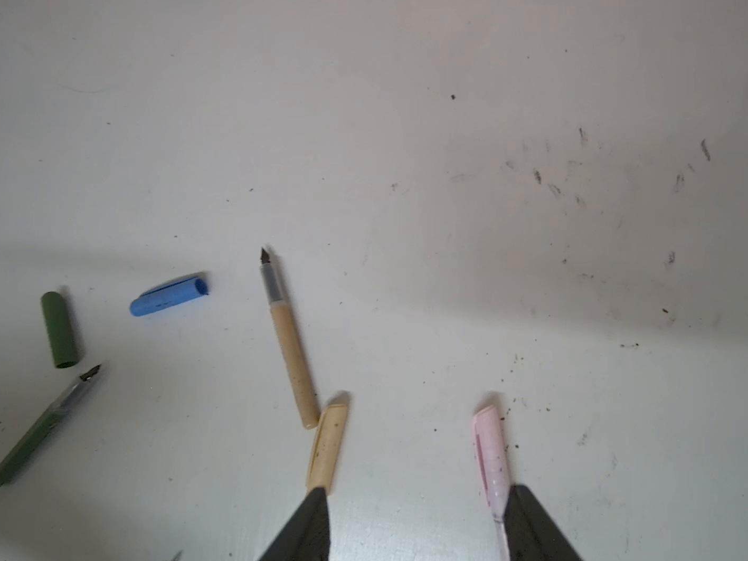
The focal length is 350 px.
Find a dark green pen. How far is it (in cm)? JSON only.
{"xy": [59, 410], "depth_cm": 26.4}
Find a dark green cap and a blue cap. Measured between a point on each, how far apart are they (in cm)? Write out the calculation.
Dark green cap: at (55, 306), depth ≈ 27.8 cm
Blue cap: at (186, 289), depth ≈ 25.5 cm
Gap across the image ≈ 11.8 cm
Depth gap = 27.8 - 25.5 = 2.3 cm
Straight-line distance = sqrt(gap across the image^2 + depth gap^2) = sqrt(11.8^2 + 2.3^2) = 12.0 cm
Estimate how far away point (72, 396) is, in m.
0.266
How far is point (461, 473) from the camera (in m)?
0.215
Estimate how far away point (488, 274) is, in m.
0.228
